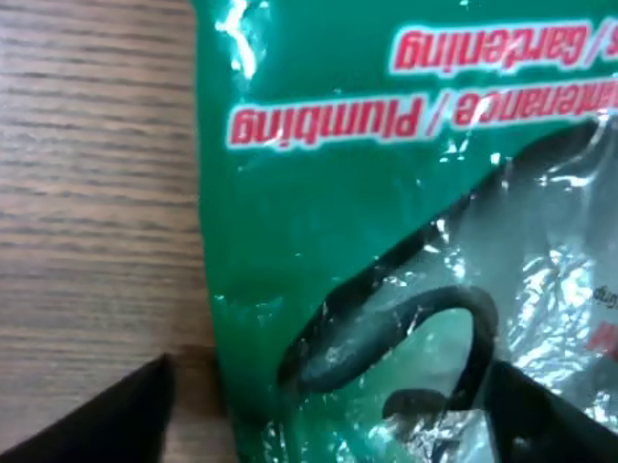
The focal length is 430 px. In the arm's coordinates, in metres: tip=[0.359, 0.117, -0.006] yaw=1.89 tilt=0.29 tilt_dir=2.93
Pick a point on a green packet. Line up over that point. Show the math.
Green packet: at (464, 213)
Where the gripper would land: (327, 381)
Gap right in the picture ≈ 0.031 m
Gap up in the picture ≈ 0.037 m
Picture right, in the arm's axes = (cos(yaw), sin(yaw)) = (cos(1.89), sin(1.89)) = (-0.314, 0.949)
Picture up, in the arm's axes = (-sin(yaw), cos(yaw)) = (-0.949, -0.314)
Move = gap right · picture right + gap up · picture up = 0.031 · (-0.314, 0.949) + 0.037 · (-0.949, -0.314) = (-0.045, 0.018) m
Target = tip + move = (0.359, 0.117) + (-0.045, 0.018) = (0.314, 0.135) m
Distance to move = √((-0.045)² + 0.018²) = 0.048 m
Lined up before the move (within 0.02 m)? 0.048 ≥ 0.02, so no
